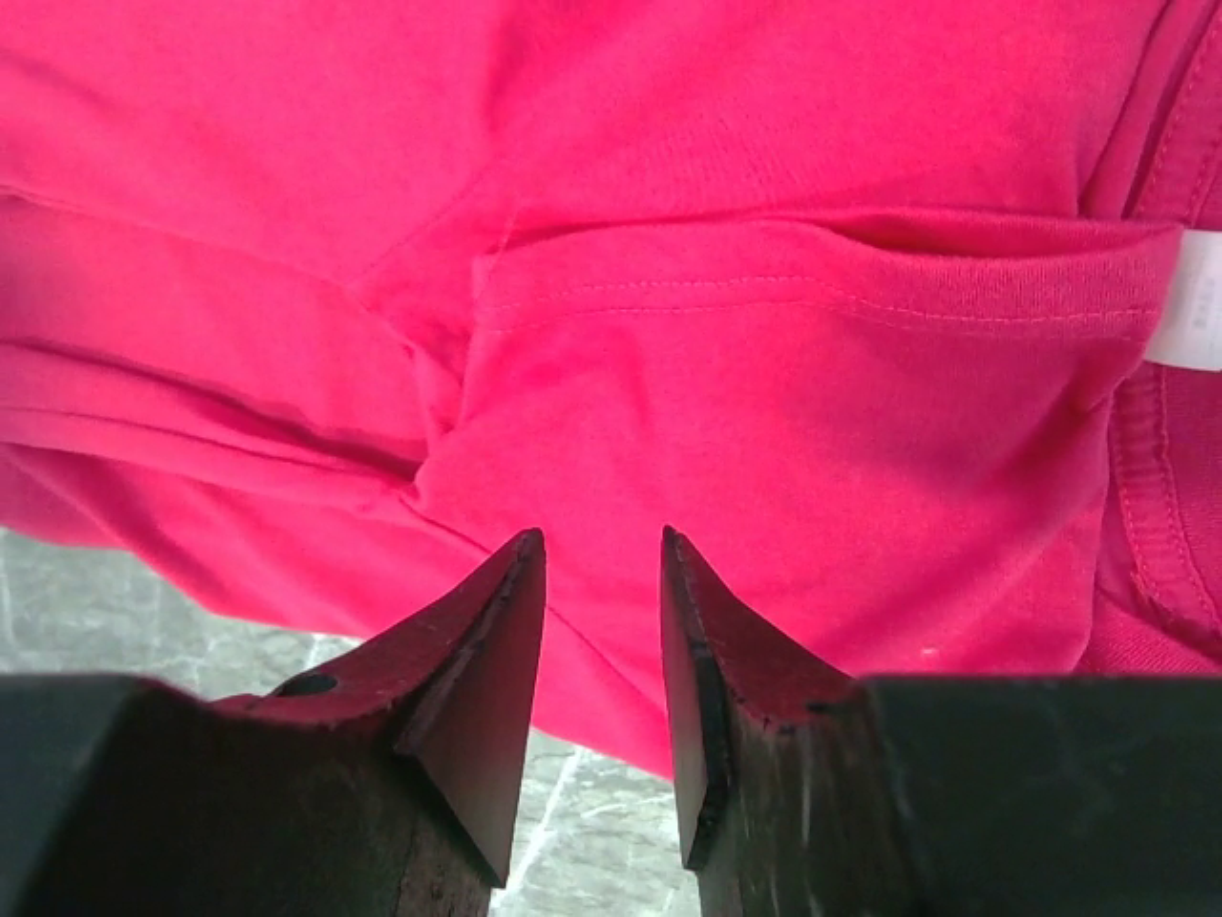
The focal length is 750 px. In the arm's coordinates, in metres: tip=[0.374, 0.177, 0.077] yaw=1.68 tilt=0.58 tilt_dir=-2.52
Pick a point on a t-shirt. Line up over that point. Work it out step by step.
T-shirt: pixel (384, 285)
Spot straight below the gripper: (669, 455)
Gap right in the image ≈ -0.078 m
Gap up in the image ≈ 0.041 m
Image right, in the arm's axes = (cos(yaw), sin(yaw)) = (cos(1.68), sin(1.68)) = (-0.109, 0.994)
Image up, in the arm's axes = (-sin(yaw), cos(yaw)) = (-0.994, -0.109)
Move = gap right × image right + gap up × image up = -0.078 × (-0.109, 0.994) + 0.041 × (-0.994, -0.109) = (-0.032, -0.082) m
Goal = tip + move = (0.374, 0.177) + (-0.032, -0.082) = (0.342, 0.095) m
Distance to move = √((-0.032)² + (-0.082)²) = 0.088 m
Lined up before moving (within 0.02 m)? 0.088 ≥ 0.02, so no
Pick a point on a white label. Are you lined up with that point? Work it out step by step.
White label: pixel (1186, 342)
Spot straight below the gripper: (669, 455)
Gap right in the image ≈ 0.105 m
Gap up in the image ≈ 0.038 m
Image right, in the arm's axes = (cos(yaw), sin(yaw)) = (cos(1.68), sin(1.68)) = (-0.109, 0.994)
Image up, in the arm's axes = (-sin(yaw), cos(yaw)) = (-0.994, -0.109)
Move = gap right × image right + gap up × image up = 0.105 × (-0.109, 0.994) + 0.038 × (-0.994, -0.109) = (-0.049, 0.100) m
Goal = tip + move = (0.374, 0.177) + (-0.049, 0.100) = (0.325, 0.277) m
Distance to move = √((-0.049)² + 0.100²) = 0.111 m
Lined up (within 0.02 m)? 0.111 ≥ 0.02, so no
